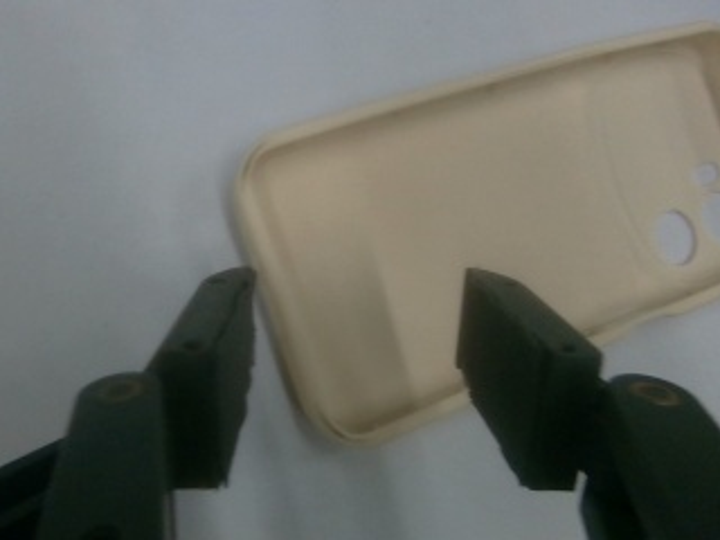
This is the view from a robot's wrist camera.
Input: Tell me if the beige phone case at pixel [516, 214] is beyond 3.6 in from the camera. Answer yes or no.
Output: Yes
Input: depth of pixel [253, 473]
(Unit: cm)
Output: 12.2 cm
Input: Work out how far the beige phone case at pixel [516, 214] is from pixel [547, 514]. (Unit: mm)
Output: 87 mm
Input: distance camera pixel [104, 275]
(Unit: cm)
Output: 11.6 cm
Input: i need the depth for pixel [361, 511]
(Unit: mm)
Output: 129 mm
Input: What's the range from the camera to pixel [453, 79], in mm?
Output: 148 mm
